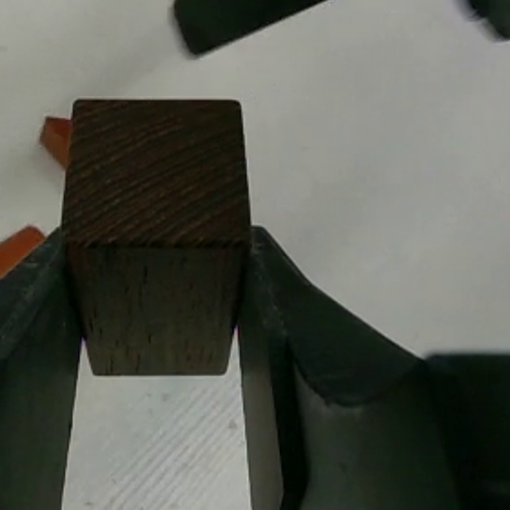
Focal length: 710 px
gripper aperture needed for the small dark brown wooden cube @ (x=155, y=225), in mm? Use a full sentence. Width-wise, the small dark brown wooden cube @ (x=155, y=225) comes in at 31 millimetres.
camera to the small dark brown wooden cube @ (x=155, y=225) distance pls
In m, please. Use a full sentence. The z-distance from the camera to the small dark brown wooden cube @ (x=155, y=225) is 0.119 metres.
